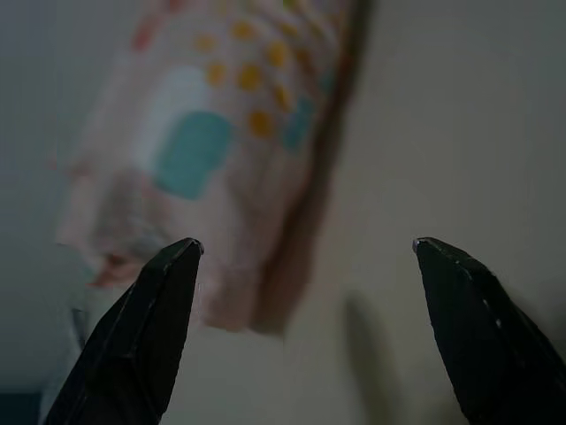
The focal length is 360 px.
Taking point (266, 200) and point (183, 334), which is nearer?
point (183, 334)

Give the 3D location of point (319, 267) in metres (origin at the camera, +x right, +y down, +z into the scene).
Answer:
(0.018, 0.031, 0.196)

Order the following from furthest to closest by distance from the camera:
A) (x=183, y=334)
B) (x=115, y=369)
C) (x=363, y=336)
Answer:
(x=363, y=336), (x=183, y=334), (x=115, y=369)

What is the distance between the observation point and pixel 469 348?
7.9 centimetres

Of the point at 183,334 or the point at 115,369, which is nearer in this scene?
the point at 115,369

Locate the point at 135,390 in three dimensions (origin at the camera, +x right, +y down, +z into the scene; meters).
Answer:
(-0.029, 0.034, 0.068)

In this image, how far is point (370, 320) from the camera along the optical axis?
16.0cm

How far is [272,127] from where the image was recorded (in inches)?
7.47

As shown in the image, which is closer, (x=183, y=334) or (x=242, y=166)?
(x=183, y=334)

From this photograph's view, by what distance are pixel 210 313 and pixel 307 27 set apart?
0.543 ft

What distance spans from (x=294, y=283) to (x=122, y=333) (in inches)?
5.69

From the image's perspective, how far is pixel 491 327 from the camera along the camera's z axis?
2.82 inches

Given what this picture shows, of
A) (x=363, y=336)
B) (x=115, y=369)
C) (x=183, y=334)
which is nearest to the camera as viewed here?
(x=115, y=369)

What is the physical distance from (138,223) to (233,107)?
87 millimetres

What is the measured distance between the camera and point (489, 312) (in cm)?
7.2

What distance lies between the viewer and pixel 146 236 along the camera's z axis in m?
0.209

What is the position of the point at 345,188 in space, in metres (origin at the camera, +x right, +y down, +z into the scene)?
(0.032, -0.013, 0.199)

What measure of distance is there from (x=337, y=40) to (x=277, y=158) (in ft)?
0.327

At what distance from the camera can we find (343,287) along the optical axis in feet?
0.587

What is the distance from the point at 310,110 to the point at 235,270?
0.101 m

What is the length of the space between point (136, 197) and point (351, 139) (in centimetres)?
12.5

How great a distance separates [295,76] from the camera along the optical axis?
7.83 inches

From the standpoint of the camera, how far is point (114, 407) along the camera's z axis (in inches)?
2.51
